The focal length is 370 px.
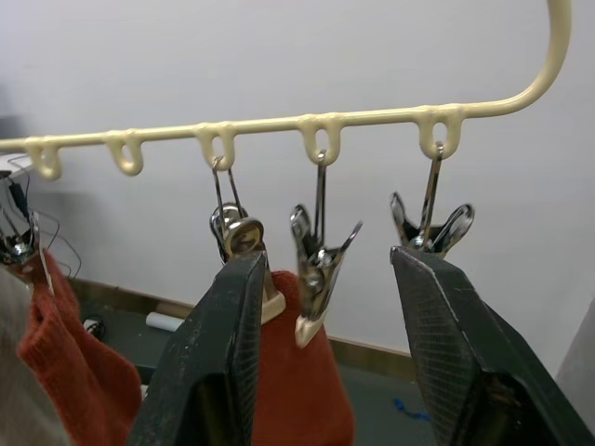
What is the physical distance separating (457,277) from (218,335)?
0.051 metres

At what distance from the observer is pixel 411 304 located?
9.3cm

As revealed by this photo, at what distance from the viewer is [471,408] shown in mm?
63

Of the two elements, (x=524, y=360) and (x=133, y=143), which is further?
(x=133, y=143)

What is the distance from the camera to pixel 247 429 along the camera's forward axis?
0.070 m

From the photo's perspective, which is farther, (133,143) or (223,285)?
(133,143)

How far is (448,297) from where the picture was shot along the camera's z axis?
0.071 metres

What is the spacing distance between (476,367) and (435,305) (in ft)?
0.056

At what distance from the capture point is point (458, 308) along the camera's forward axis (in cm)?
6.9

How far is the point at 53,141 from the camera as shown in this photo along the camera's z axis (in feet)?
0.668

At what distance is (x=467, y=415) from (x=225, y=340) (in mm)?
46

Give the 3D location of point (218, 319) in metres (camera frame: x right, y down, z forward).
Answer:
(-0.015, 0.019, 0.069)

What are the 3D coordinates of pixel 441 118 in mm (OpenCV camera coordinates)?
(69, -49, 173)

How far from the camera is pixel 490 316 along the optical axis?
0.223ft

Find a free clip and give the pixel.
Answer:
[316,264]

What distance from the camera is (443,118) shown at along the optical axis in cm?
17.3
